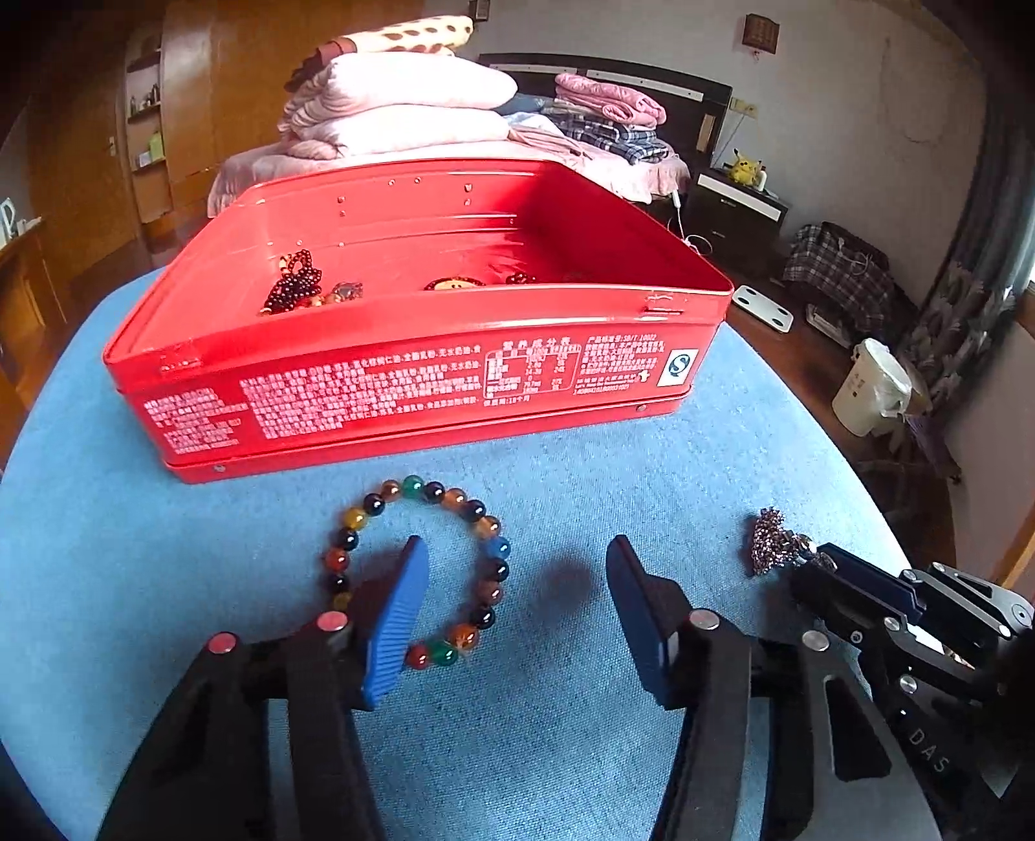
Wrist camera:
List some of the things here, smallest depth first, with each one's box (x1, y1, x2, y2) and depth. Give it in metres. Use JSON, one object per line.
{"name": "colorful beaded bracelet", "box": [323, 475, 511, 670], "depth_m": 0.104}
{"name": "red metal box", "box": [104, 160, 732, 482], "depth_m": 0.112}
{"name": "folded pink quilt", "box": [287, 105, 509, 160], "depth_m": 0.777}
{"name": "plaid cloth", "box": [549, 112, 671, 164], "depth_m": 1.268}
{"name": "yellow plush toy", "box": [728, 149, 761, 186], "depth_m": 1.399}
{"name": "black nightstand", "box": [682, 169, 789, 278], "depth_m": 1.543}

